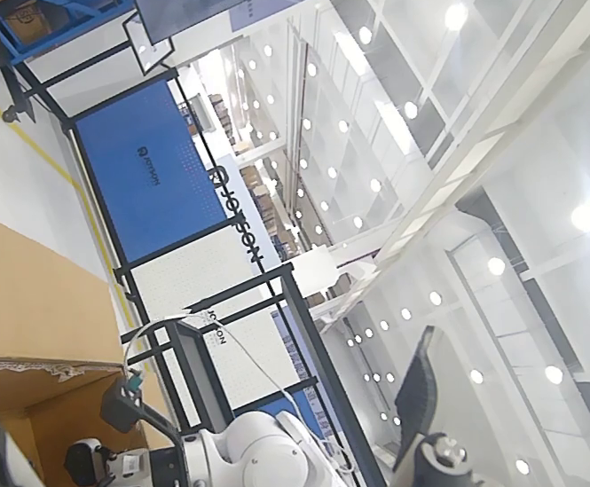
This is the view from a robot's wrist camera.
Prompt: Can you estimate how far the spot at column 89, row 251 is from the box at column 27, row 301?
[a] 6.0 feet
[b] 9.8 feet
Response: b

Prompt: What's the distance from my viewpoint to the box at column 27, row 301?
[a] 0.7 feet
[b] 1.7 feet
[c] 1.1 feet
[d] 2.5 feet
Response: c

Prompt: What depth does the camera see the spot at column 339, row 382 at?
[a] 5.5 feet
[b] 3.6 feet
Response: b

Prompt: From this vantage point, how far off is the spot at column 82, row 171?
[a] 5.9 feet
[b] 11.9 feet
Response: b

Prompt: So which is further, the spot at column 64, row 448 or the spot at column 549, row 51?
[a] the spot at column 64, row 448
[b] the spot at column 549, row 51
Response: b

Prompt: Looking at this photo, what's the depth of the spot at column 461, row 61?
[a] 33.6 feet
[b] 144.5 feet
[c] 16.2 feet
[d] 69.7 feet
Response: c

